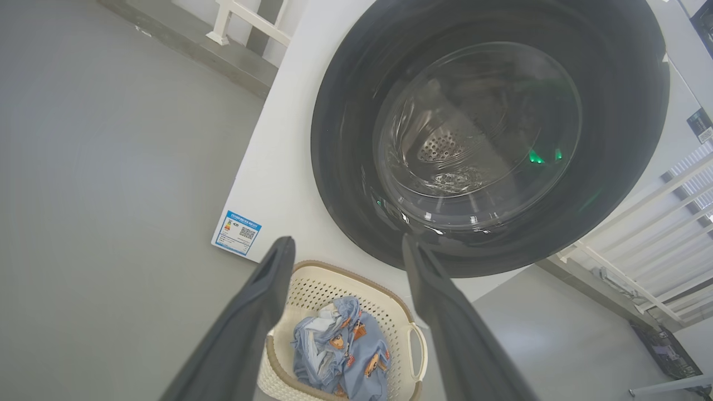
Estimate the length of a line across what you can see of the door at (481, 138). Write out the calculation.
True size ≈ 47.0 cm
Endpoints: (310, 138), (658, 138)
Size in the image = 658 - 310 = 348 px
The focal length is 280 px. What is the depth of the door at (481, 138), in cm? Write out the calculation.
Distance = focal length * true size / size in the image = 280 * 47.0 / 348 = 37.8 cm
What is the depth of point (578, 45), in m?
0.322
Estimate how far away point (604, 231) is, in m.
1.455
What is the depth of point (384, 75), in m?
0.344
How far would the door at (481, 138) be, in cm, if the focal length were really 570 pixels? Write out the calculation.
Distance = focal length * true size / size in the image = 570 * 47.0 / 348 = 77.0 cm
